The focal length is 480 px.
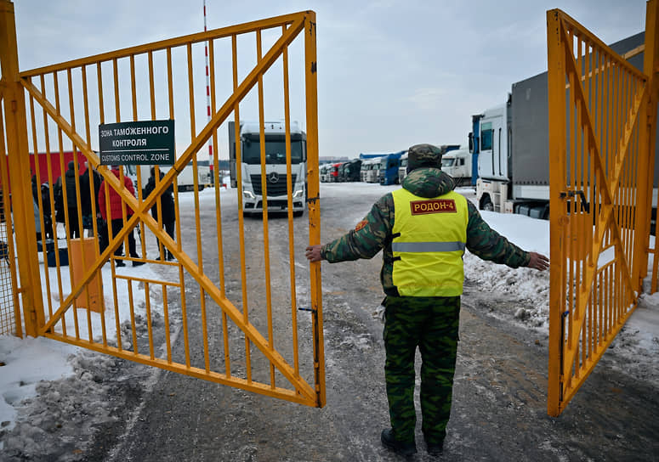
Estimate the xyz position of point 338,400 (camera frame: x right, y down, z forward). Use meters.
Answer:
(0.06, 1.29, 3.64)

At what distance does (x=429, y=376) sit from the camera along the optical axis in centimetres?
294

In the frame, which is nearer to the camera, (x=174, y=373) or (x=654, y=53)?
(x=174, y=373)

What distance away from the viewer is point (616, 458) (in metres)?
2.84

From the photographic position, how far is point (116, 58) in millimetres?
3570

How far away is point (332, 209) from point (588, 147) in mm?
15970

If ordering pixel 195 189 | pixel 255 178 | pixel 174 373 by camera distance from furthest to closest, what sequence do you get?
pixel 255 178 > pixel 174 373 > pixel 195 189

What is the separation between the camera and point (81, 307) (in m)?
5.30

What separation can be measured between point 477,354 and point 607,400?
1.17 metres

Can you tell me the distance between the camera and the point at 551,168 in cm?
305

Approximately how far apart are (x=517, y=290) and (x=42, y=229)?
5775mm

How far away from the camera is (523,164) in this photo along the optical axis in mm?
12797

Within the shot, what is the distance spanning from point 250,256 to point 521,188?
7696 millimetres

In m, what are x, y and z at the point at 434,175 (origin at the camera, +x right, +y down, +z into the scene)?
(0.61, -0.32, 2.79)

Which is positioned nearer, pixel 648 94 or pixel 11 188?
pixel 11 188

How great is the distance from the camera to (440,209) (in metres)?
2.77

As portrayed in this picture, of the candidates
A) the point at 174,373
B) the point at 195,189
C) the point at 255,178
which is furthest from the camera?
the point at 255,178

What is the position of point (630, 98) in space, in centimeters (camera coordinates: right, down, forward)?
(304, -134, 484)

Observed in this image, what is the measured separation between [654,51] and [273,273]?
6103 millimetres

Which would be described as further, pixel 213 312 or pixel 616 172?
pixel 213 312

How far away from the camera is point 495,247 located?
296 centimetres

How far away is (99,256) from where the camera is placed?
4027 millimetres

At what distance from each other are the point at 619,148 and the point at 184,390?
14.9 ft
